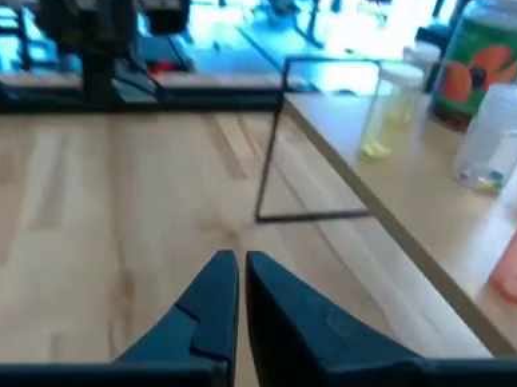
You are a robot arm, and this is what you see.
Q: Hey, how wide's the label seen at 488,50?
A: 5.3 cm.
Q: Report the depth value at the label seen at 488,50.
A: 31.3 cm.
